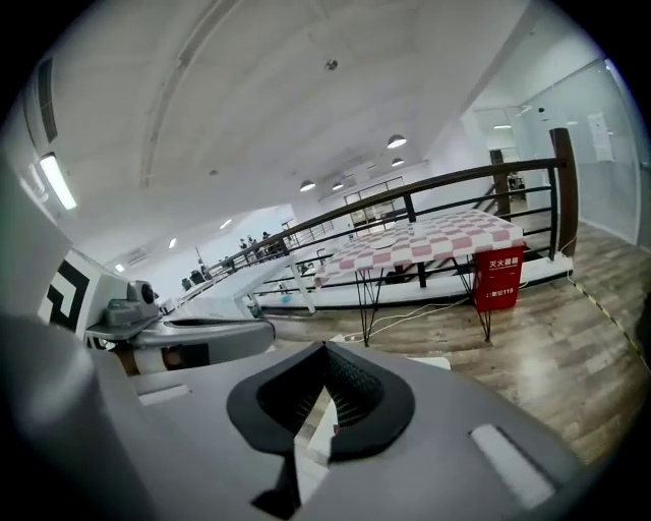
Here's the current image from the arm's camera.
<question>Is the spot at pixel (307, 302) further away from the camera than the spot at pixel (326, 124)?</question>
<answer>nope</answer>
<question>What's nearer the camera in this picture, the spot at pixel (310, 307) or the spot at pixel (243, 351)?</question>
<answer>spot at pixel (243, 351)</answer>
<question>Which object lies further away from the lens, the spot at pixel (405, 290) or the spot at pixel (267, 301)?</question>
<answer>spot at pixel (267, 301)</answer>
